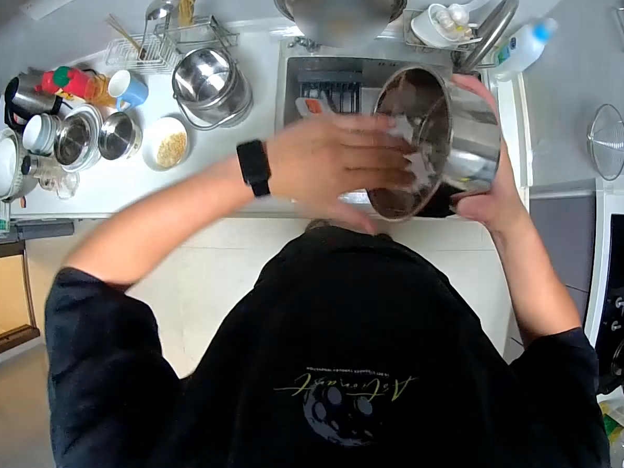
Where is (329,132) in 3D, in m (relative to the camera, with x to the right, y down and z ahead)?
(0.016, -0.095, 0.293)

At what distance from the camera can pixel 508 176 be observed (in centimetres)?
25.8

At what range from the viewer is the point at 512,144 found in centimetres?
75.4

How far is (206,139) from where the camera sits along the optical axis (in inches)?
31.23

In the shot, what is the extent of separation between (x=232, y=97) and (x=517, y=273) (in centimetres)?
67.8

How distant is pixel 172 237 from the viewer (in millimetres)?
308

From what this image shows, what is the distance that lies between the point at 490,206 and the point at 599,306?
1023 millimetres

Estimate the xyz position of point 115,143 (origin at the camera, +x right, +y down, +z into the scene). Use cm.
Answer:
(-55.2, -24.7, 74.8)

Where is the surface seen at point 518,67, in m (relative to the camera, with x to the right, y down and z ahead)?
(0.544, -0.445, 0.639)

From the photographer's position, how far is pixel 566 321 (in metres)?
0.30

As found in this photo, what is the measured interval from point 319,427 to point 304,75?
87.6 centimetres

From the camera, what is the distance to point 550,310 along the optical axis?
0.990ft

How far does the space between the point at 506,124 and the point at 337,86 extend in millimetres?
527

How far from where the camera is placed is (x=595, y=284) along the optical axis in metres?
0.76

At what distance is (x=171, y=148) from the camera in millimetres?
768

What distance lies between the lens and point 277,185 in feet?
1.04
